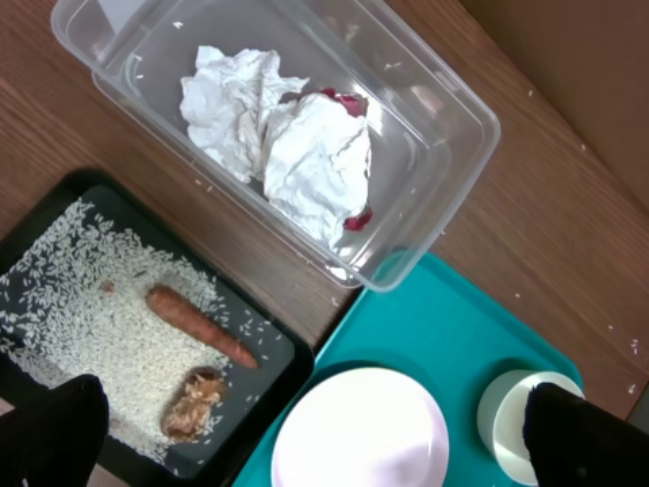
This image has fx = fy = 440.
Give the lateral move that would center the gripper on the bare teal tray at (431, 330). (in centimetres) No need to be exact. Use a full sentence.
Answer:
Seen from the wrist camera, the bare teal tray at (431, 330) is offset from the fingertips by 12 centimetres right.
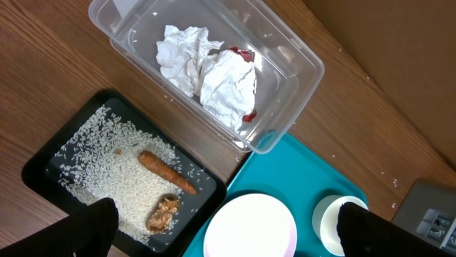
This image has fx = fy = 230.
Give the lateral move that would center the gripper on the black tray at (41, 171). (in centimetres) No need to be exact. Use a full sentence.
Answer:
Seen from the wrist camera, the black tray at (41, 171) is offset from the fingertips by 30 centimetres left.
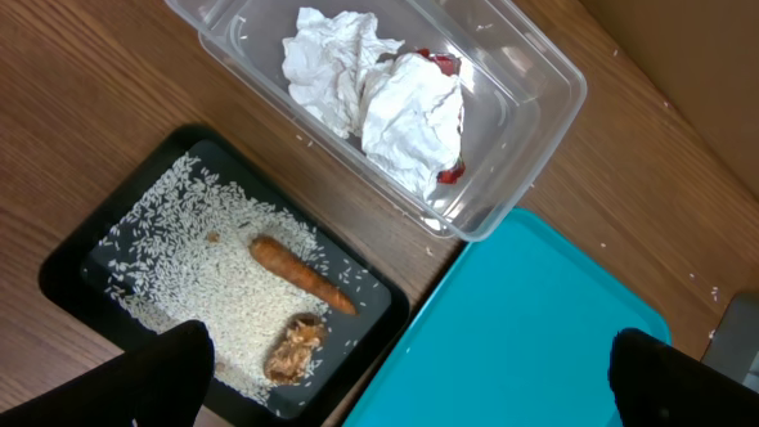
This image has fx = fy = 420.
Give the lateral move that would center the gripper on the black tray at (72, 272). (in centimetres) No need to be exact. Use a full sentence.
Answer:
Seen from the wrist camera, the black tray at (72, 272) is offset from the fingertips by 30 centimetres left.
